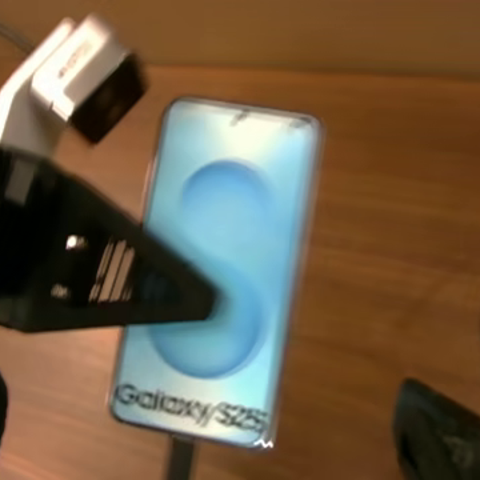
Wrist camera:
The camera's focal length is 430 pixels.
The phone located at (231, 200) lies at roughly 18.2 cm from the camera.
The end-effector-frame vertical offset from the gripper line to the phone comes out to 1.0 cm up.
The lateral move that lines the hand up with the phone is 1.3 cm right.
